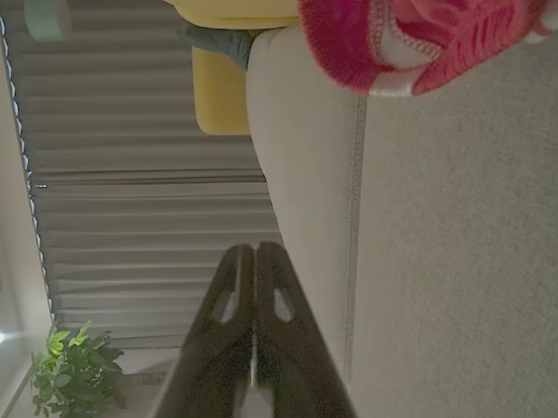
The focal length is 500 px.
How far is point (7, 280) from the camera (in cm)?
421.7
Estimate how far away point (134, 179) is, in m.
4.009
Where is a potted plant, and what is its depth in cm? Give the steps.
Pixel: (76, 373)
Edge pixels: (37, 409), (112, 347)
Apparent span = sqrt((112 - 37)**2 + (409 - 347)**2) = 97 px
True span ~ 70.8 cm
Depth = focal length * true span / apparent span = 500 * 70.8 / 97 = 364.9 cm
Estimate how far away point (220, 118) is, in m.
2.967
